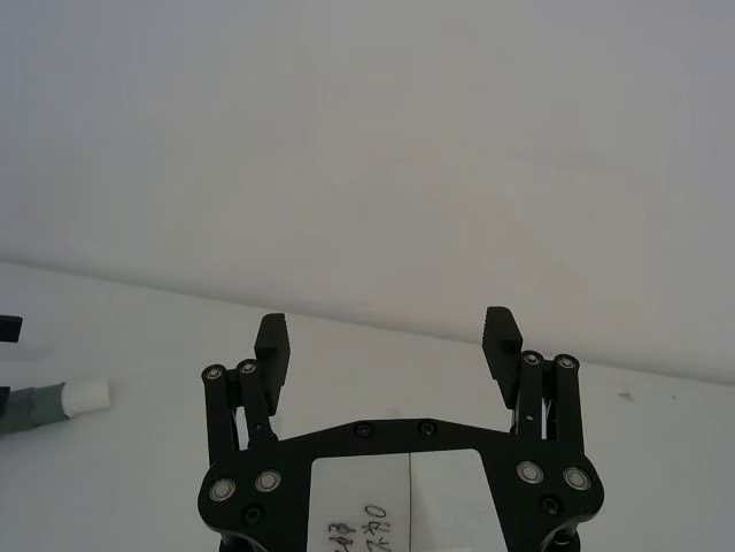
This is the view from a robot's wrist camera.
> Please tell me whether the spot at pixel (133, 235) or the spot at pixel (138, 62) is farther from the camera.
The spot at pixel (133, 235)
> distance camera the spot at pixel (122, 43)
41.9 cm
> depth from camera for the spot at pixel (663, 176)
35.5 cm
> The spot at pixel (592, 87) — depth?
33.8 cm
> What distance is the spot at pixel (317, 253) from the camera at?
48.1 cm
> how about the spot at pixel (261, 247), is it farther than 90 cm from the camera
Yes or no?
No
